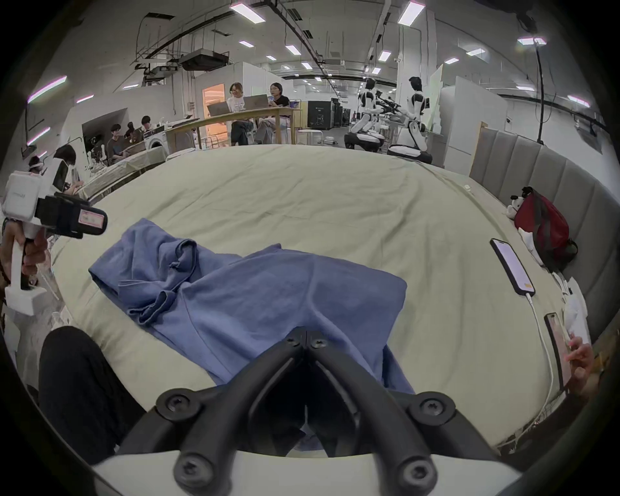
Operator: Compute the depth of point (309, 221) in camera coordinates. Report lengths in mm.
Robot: Looks like 310 mm.
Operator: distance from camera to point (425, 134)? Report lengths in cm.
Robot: Somewhere near 216.4 cm.
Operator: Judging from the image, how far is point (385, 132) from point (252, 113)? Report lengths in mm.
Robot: It's about 3259 mm.
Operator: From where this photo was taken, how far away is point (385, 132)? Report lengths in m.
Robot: The depth is 3.408 m.
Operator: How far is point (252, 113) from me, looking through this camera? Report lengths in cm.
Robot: Maybe 145.8 cm.
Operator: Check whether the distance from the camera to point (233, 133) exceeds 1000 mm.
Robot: yes
